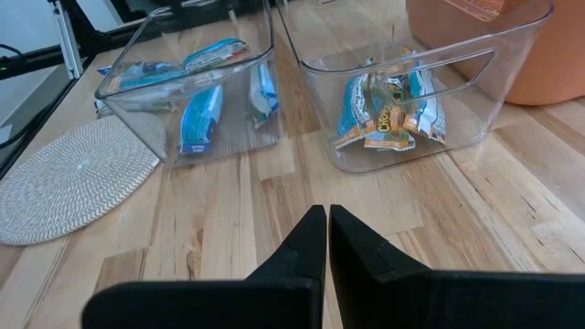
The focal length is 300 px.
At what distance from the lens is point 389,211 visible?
0.227 m

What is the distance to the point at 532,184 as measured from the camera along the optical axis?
8.62 inches

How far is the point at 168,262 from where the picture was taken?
235 mm

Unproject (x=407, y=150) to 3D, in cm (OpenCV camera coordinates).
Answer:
(9.9, -1.3, 25.7)

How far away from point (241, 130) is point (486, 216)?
0.218 metres

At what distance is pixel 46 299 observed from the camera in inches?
9.20

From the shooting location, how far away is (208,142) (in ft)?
0.956

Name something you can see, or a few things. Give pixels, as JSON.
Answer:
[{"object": "flat foil-wrapped granola bars", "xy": [201, 119]}]

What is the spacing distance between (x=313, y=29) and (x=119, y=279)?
455mm

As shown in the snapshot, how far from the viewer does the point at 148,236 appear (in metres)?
0.258

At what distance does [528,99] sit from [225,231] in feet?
0.970

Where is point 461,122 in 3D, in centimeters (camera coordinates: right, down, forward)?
(13.7, -3.5, 23.9)

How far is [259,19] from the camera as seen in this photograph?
59.0 centimetres

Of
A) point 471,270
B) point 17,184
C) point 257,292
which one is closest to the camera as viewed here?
point 257,292

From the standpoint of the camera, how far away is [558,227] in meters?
0.194

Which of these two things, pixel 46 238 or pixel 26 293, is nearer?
pixel 26 293

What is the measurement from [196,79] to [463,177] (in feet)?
0.747

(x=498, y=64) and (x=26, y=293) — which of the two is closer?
(x=498, y=64)
